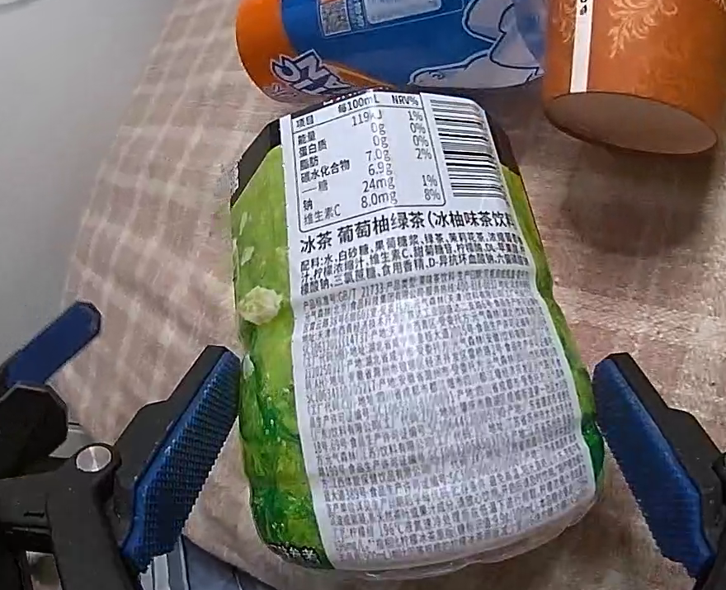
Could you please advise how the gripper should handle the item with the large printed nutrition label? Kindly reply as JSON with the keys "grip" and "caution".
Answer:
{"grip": "close the jaws evenly on both sides of the item", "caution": "squeeze gently so the plastic does not buckle or slip"}
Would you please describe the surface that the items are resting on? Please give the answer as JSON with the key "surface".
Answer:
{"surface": "a table-like surface covered with a beige and brownish checked cloth"}
What's the range from the camera to the point at (631, 502), in millimetres? Format: JSON
Answer:
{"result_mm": 120}
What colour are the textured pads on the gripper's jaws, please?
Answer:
Blue
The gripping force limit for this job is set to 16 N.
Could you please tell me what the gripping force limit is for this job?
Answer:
The gripping force limit for this job is 16 N.
